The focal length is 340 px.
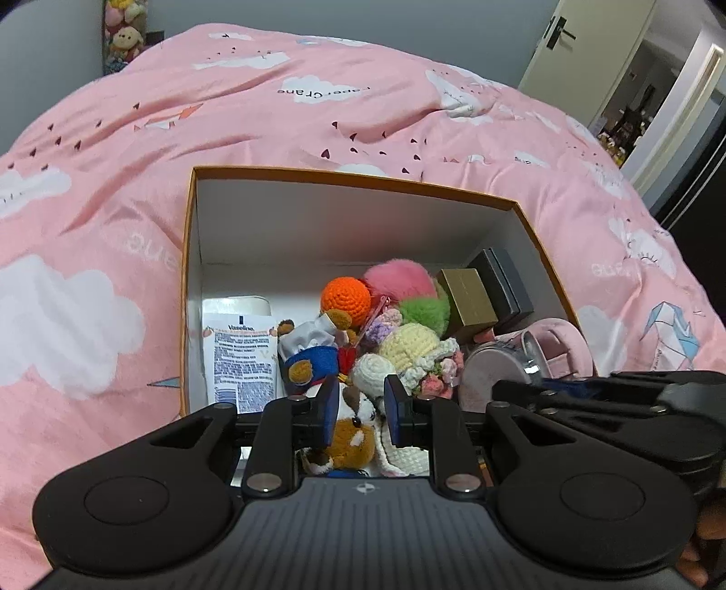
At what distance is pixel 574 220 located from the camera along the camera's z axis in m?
0.36

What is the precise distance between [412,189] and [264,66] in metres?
0.55

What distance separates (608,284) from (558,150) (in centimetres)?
75.2

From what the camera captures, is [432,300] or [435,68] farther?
[435,68]

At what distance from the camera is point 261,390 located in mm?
209

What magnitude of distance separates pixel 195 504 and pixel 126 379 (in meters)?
0.16

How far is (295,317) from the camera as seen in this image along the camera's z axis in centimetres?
29.5

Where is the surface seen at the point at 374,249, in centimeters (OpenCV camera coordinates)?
(0.9, -5.3, 33.3)

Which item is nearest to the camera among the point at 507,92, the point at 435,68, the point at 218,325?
the point at 218,325

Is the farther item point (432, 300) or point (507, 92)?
point (507, 92)

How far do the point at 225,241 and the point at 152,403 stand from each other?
15.1 cm

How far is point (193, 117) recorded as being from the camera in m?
0.38

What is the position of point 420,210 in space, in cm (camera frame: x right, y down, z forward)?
(5.0, -8.3, 29.4)

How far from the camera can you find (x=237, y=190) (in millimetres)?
224

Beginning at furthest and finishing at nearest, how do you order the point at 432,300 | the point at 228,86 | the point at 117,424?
the point at 228,86
the point at 432,300
the point at 117,424

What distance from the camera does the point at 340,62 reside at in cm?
59.9

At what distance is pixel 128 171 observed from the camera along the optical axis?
0.899 feet

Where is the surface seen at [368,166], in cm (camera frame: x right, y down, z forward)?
(0.4, -16.3, 38.4)

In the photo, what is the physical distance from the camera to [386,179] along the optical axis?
25.3 cm

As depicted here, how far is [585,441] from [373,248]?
0.28 m

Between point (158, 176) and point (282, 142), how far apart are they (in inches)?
6.00

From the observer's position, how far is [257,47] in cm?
72.6

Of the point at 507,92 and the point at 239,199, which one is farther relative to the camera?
the point at 507,92
